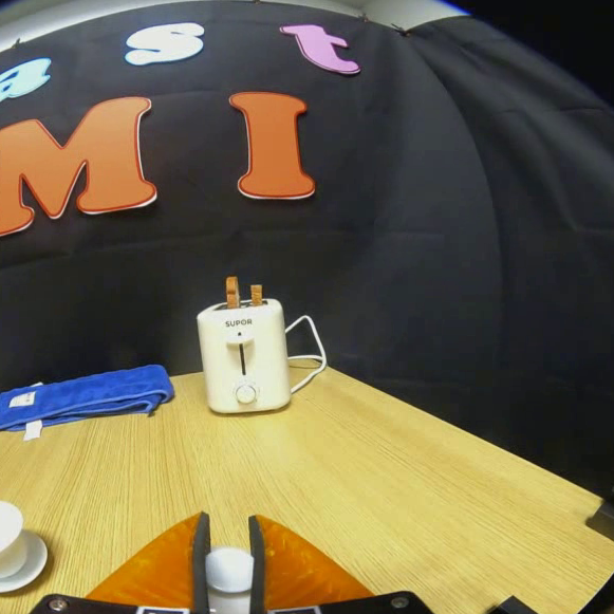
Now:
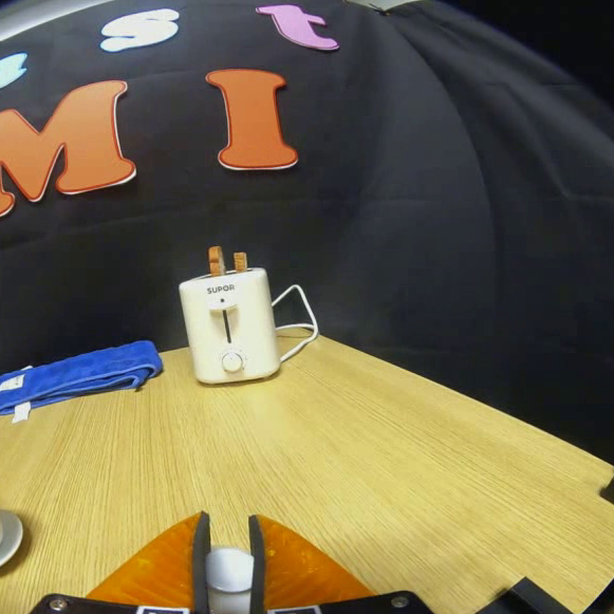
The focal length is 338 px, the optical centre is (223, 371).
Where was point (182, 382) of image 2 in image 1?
[194, 409]
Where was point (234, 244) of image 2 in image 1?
[248, 273]
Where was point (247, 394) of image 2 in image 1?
[259, 425]
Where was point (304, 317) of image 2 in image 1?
[314, 348]
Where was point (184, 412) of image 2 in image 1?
[198, 440]
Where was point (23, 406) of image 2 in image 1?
[35, 424]
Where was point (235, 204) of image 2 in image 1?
[252, 233]
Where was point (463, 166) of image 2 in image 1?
[474, 200]
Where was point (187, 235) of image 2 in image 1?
[203, 261]
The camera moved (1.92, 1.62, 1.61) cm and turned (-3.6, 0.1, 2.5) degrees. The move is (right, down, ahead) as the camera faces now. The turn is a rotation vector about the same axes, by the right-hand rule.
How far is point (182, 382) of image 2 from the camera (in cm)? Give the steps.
Match in image 1: (194, 409)
Lens distortion: small
Corrected for the turn = (194, 409) rotated by (3.6, -0.1, -2.5) degrees = (195, 389)
Shift in x = 195 - 182 = 13 px
Pixels from centre = 195 - 223 = -28 px
Depth = (focal length · move right - pixels from centre · move ahead) / shift = (338 · 1.92 - (-28) · 1.61) / 13 = (648.96 - (-45.08)) / 13 = 694.04 / 13 = 53.4 cm
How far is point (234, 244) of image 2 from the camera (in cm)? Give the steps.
Match in image 1: (248, 273)
Lens distortion: too large to triangulate
Depth by eye ≈ 63.7 cm
